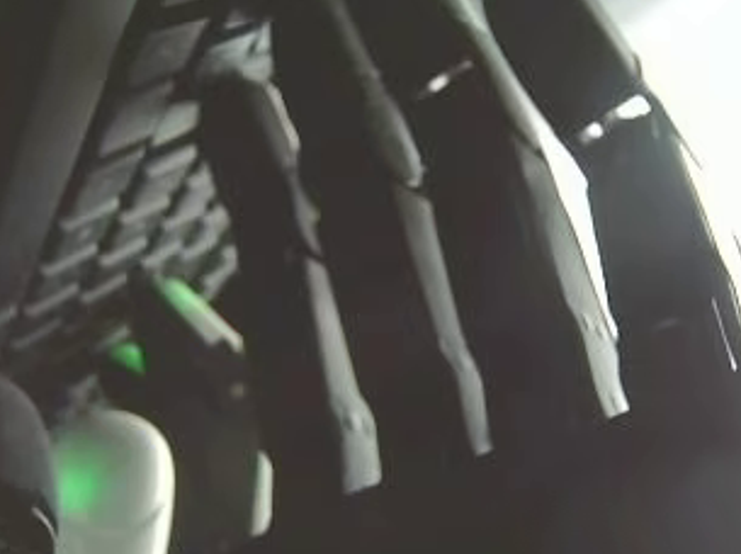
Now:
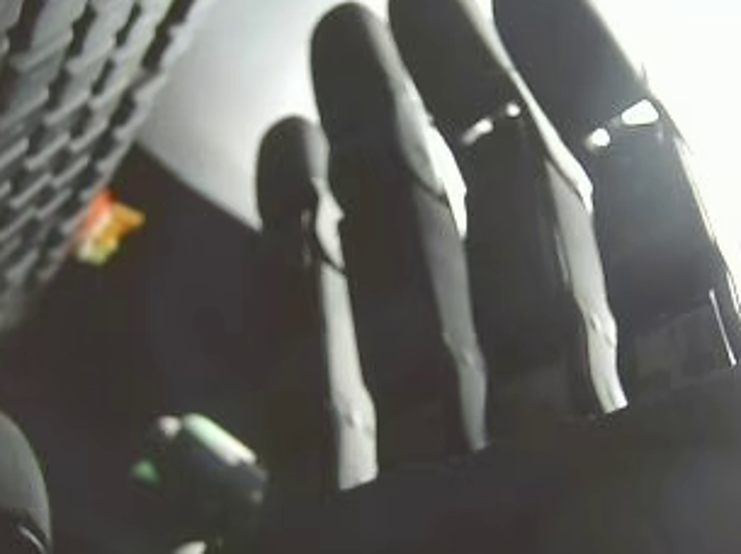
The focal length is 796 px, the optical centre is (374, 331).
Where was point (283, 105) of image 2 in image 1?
hidden
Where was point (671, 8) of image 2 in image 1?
out of view
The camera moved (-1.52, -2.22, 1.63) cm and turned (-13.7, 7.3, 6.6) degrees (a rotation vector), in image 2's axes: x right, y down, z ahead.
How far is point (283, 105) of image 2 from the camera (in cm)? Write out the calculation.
Match in image 1: hidden, so can't triangulate
Depth by eye: about 44.8 cm
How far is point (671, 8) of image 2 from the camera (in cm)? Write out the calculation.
Match in image 1: out of view, so can't triangulate
Depth by eye: about 37.7 cm
